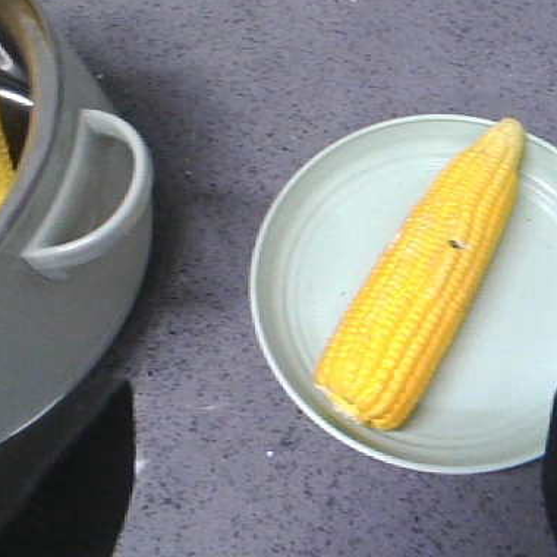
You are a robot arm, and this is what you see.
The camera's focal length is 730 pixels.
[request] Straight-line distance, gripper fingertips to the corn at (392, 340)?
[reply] Estimated at 8.2 in.
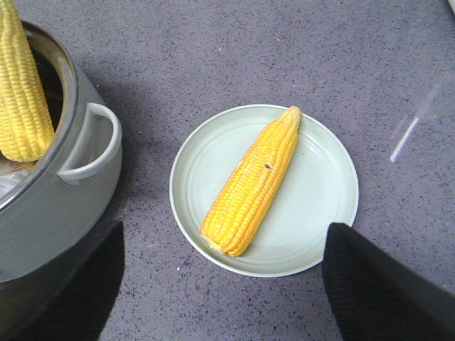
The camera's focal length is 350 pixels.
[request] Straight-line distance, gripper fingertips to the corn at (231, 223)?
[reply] Estimated at 8.2 in.
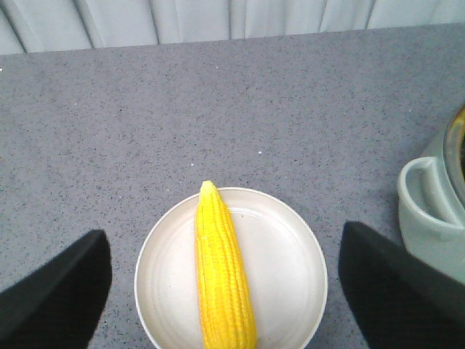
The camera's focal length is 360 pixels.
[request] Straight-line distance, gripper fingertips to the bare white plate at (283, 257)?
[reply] Estimated at 11.3 in.
